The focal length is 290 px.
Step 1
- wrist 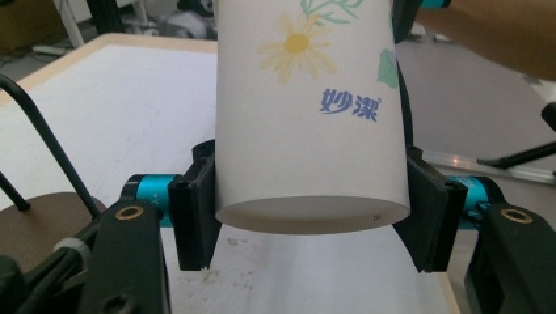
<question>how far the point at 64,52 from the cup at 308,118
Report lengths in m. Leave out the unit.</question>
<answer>2.345</answer>
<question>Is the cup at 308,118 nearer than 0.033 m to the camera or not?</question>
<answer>no</answer>
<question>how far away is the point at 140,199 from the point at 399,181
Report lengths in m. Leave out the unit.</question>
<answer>0.070</answer>
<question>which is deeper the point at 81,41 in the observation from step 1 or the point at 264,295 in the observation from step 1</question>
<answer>point at 81,41 in the observation from step 1</answer>
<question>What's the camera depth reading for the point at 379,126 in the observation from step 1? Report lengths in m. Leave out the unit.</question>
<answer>0.073</answer>
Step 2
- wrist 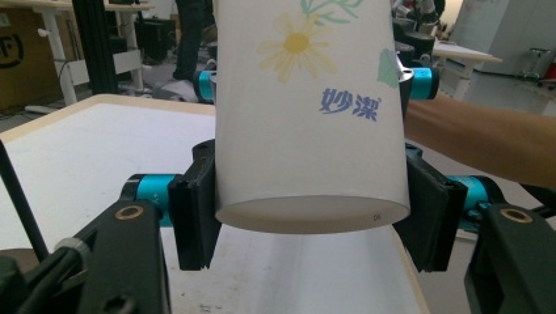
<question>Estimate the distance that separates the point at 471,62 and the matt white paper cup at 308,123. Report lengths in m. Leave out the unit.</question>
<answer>3.498</answer>
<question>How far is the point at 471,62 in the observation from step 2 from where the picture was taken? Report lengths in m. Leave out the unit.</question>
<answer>2.827</answer>
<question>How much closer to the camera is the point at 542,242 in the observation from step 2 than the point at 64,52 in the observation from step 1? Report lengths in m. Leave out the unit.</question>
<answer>1.775</answer>
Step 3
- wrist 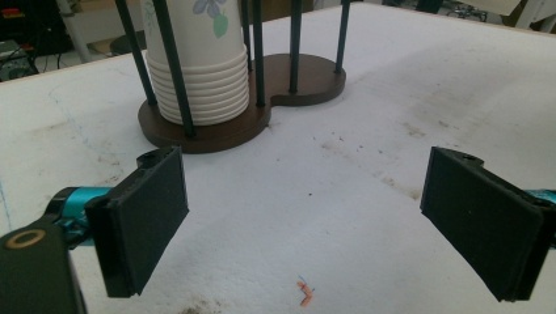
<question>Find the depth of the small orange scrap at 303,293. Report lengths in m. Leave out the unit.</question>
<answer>0.126</answer>
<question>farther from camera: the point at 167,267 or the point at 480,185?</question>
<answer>point at 167,267</answer>
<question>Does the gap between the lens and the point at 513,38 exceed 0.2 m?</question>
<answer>yes</answer>
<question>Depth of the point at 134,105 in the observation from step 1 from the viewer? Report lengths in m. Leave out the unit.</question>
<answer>0.382</answer>
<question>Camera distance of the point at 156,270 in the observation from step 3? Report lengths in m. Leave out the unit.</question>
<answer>0.133</answer>
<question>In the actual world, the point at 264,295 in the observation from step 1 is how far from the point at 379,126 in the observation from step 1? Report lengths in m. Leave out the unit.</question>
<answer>0.170</answer>
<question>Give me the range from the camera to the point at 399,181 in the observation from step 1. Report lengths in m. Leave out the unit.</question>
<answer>0.075</answer>
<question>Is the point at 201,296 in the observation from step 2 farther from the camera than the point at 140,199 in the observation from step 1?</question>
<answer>yes</answer>
